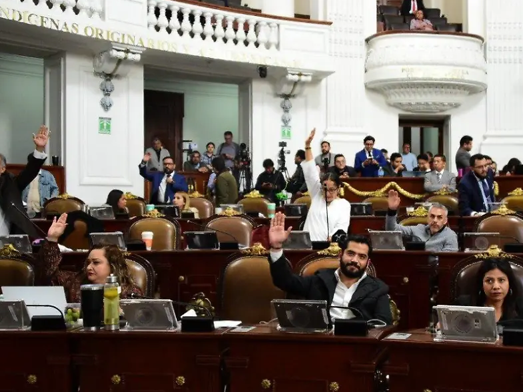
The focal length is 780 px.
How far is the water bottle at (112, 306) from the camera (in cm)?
326.8
